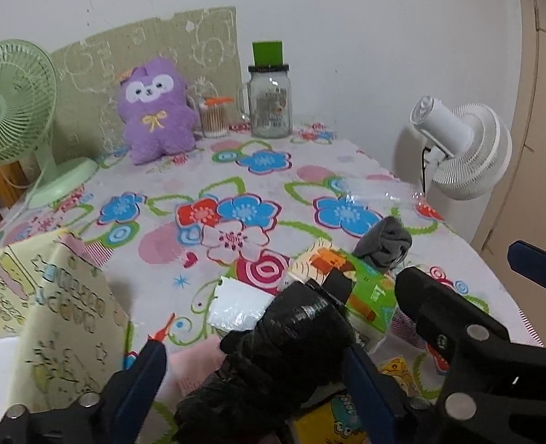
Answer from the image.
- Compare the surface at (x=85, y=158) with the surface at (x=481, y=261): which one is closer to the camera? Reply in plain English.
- Out of the surface at (x=85, y=158) and the surface at (x=481, y=261), closest to the camera is the surface at (x=481, y=261).
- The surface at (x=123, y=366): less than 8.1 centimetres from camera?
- No.
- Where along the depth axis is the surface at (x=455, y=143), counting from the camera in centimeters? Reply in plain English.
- The distance between the lens and the surface at (x=455, y=143) is 57.1 centimetres.
